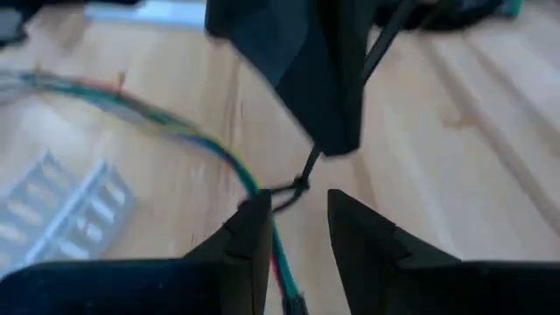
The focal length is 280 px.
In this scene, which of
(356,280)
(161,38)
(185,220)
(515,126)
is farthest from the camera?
(161,38)

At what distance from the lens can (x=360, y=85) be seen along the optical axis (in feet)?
0.31

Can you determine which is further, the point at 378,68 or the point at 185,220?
the point at 378,68

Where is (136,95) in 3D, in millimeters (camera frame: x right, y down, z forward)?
(-149, -64, 296)

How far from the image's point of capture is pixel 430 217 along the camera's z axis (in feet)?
0.64

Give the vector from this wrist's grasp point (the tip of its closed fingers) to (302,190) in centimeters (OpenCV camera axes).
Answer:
(0.7, 0.6, 10.5)

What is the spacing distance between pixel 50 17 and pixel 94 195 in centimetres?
40.7

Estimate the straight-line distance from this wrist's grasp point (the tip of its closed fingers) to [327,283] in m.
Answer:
0.09

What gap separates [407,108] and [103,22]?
42.0cm

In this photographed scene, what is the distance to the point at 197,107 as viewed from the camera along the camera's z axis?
27.9cm

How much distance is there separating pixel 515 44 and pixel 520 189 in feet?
0.66

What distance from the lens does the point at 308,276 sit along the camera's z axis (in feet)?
0.58

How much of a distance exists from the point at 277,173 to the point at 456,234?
13.0 centimetres

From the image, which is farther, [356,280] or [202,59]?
[202,59]

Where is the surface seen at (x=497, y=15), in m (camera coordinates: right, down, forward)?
(0.266, -0.173, 0.343)

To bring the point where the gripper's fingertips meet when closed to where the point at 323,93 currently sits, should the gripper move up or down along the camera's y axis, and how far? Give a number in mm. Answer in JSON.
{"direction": "up", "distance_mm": 40}

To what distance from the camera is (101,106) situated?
288 millimetres

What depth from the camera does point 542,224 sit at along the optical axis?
0.19m

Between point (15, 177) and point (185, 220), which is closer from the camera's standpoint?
point (185, 220)

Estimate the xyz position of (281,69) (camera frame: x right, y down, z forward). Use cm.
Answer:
(0.1, -3.2, 10.4)

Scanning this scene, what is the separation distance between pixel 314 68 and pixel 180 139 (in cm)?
19.0

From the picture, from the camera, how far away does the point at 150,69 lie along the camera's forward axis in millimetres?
323

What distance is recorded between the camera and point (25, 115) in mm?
287

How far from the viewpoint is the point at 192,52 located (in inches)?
13.37

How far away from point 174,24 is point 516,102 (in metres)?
0.40

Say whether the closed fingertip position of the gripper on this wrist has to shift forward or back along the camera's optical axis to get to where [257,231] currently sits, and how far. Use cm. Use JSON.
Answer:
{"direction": "back", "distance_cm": 3.8}

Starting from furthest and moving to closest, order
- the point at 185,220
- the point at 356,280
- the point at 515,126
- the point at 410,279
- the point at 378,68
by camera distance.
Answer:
the point at 378,68 → the point at 515,126 → the point at 185,220 → the point at 356,280 → the point at 410,279
